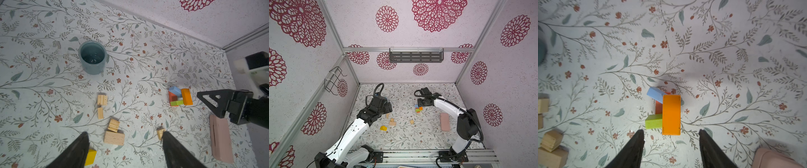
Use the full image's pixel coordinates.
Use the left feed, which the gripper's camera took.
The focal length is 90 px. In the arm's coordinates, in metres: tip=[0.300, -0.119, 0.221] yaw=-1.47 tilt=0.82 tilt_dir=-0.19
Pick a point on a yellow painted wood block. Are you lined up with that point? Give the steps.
Yellow painted wood block: at (90, 157)
Where the gripper would land, going straight down: (104, 122)
Offset right in the picture ≈ -0.033 m
Offset up in the picture ≈ -0.078 m
Picture right, in the arm's axes = (cos(yaw), sin(yaw)) = (cos(-1.47), sin(-1.47)) = (0.101, -0.995)
Picture up, in the arm's axes = (-sin(yaw), cos(yaw)) = (0.995, 0.101)
Move = offset right × picture right + offset up × picture up = -0.033 × (0.101, -0.995) + (-0.078) × (0.995, 0.101) = (-0.081, 0.025) m
Target = tip + move = (0.300, -0.119) + (-0.081, 0.025) = (0.219, -0.094) m
Length of the move = √((-0.081)² + 0.025²) = 0.085 m
Lined up (within 0.02 m)? 0.085 ≥ 0.02, so no
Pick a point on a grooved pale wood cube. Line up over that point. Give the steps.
Grooved pale wood cube: at (113, 125)
Where the gripper would land, going straight down: (104, 122)
Offset right in the picture ≈ 0.026 m
Offset up in the picture ≈ -0.007 m
Picture right, in the arm's axes = (cos(yaw), sin(yaw)) = (cos(-1.47), sin(-1.47)) = (0.101, -0.995)
Picture up, in the arm's axes = (-sin(yaw), cos(yaw)) = (0.995, 0.101)
Move = offset right × picture right + offset up × picture up = 0.026 × (0.101, -0.995) + (-0.007) × (0.995, 0.101) = (-0.004, -0.027) m
Target = tip + move = (0.300, -0.119) + (-0.004, -0.027) = (0.296, -0.146) m
Length of the move = √((-0.004)² + (-0.027)²) = 0.027 m
Lined up before moving (within 0.02 m)? 0.027 ≥ 0.02, so no
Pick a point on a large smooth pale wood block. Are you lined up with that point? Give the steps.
Large smooth pale wood block: at (114, 137)
Where the gripper would land, going straight down: (104, 122)
Offset right in the picture ≈ 0.029 m
Offset up in the picture ≈ -0.038 m
Picture right, in the arm's axes = (cos(yaw), sin(yaw)) = (cos(-1.47), sin(-1.47)) = (0.101, -0.995)
Picture up, in the arm's axes = (-sin(yaw), cos(yaw)) = (0.995, 0.101)
Move = offset right × picture right + offset up × picture up = 0.029 × (0.101, -0.995) + (-0.038) × (0.995, 0.101) = (-0.035, -0.033) m
Target = tip + move = (0.300, -0.119) + (-0.035, -0.033) = (0.265, -0.152) m
Length of the move = √((-0.035)² + (-0.033)²) = 0.048 m
Lined up (within 0.02 m)? 0.048 ≥ 0.02, so no
